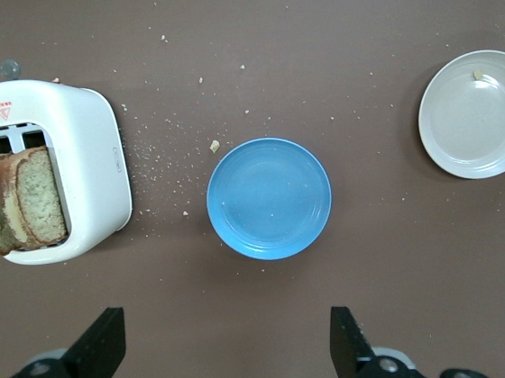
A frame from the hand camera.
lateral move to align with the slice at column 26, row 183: Left: 224 mm.
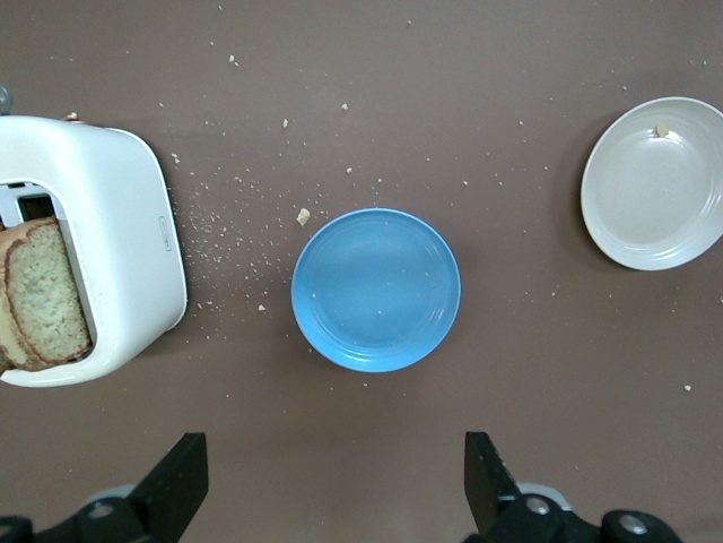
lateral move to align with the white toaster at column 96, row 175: Left: 210 mm.
